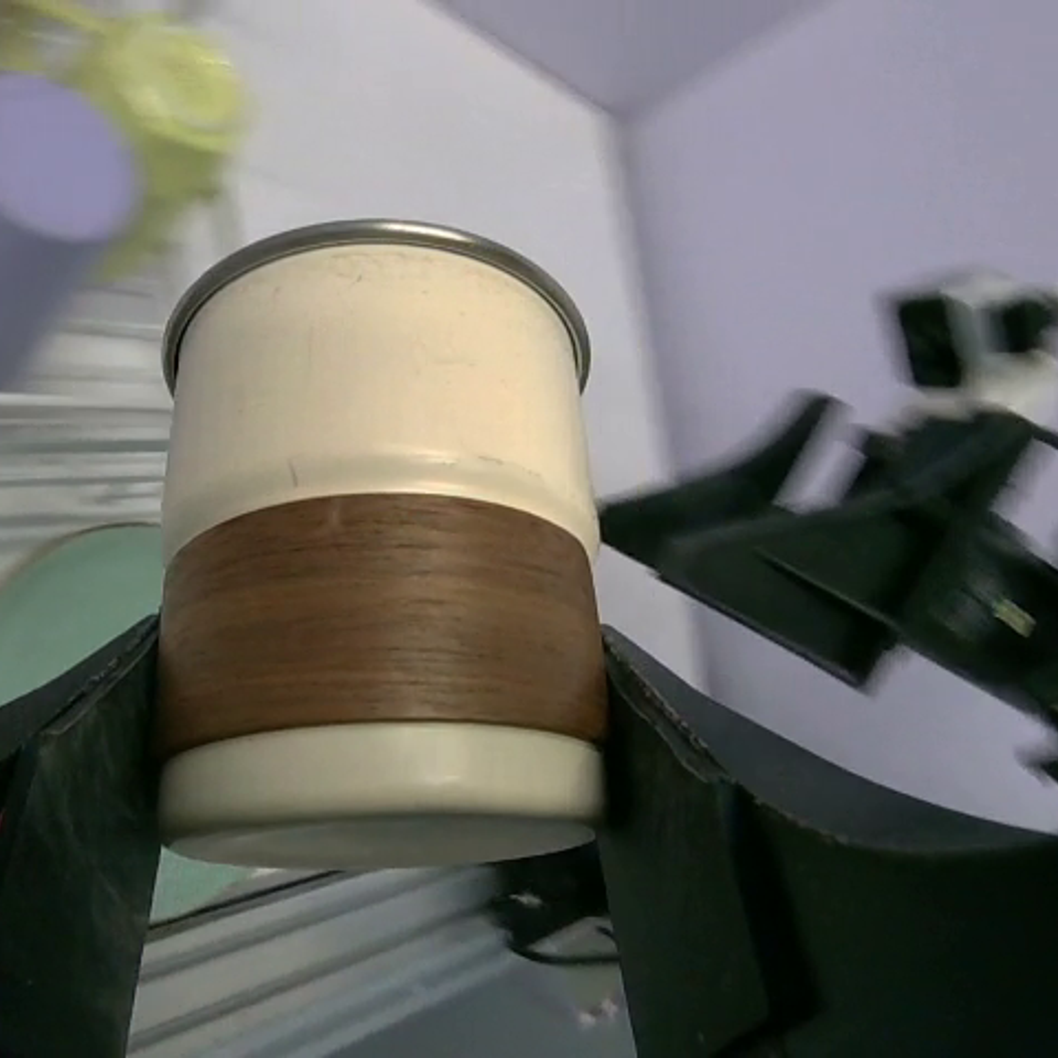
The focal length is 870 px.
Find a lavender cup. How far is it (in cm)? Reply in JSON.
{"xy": [12, 199], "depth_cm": 28.3}
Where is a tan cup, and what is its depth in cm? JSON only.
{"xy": [384, 688], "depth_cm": 9.7}
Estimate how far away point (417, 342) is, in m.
0.117
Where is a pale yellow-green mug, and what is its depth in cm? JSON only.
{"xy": [157, 78], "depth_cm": 34.8}
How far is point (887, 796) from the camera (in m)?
0.078
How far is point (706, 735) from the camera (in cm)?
9.4
